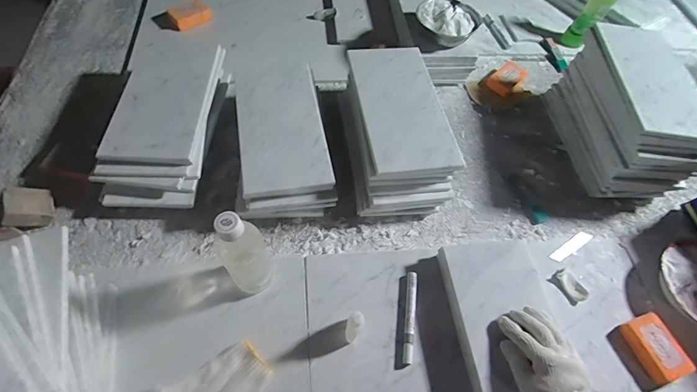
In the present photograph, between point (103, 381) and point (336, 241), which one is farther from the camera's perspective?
point (336, 241)

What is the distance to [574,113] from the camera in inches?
31.41

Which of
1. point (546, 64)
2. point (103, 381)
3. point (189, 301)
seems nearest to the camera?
point (103, 381)

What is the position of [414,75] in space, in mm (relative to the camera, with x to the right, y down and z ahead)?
(130, -237, 704)

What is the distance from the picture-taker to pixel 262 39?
0.925m

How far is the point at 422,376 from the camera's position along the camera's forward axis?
0.530 metres

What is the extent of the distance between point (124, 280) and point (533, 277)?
0.665m

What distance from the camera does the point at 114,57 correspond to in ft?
2.829

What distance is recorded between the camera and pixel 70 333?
44.4cm

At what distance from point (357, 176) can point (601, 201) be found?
0.513 m

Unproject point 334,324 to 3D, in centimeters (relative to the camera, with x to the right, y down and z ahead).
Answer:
(-2.1, 20.0, 55.4)

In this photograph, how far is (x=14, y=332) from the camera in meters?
0.373

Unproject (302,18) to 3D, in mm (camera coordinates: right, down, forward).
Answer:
(-125, -483, 976)

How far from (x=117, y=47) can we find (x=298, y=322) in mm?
826

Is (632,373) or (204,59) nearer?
(632,373)

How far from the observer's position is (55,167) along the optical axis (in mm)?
672

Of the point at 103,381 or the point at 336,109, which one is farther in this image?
the point at 336,109

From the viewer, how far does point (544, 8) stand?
3.735ft

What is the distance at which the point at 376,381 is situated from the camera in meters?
0.525

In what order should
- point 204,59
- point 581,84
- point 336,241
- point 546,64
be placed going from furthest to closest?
point 546,64 > point 581,84 > point 204,59 > point 336,241

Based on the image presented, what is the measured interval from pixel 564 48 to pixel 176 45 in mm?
1007

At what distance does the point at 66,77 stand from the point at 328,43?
61.6 cm

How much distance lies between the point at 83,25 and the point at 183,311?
0.837 meters
